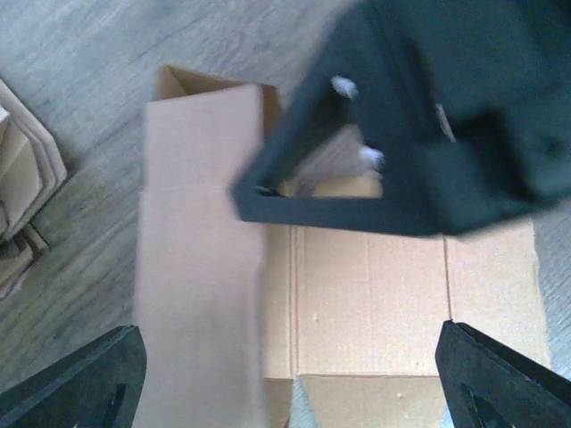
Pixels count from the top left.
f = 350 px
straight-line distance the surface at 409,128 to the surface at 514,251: 19.9 cm
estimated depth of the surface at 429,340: 22.8 cm
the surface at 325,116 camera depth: 11.4 cm
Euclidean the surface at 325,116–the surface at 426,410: 20.2 cm
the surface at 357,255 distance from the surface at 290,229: 5.0 cm
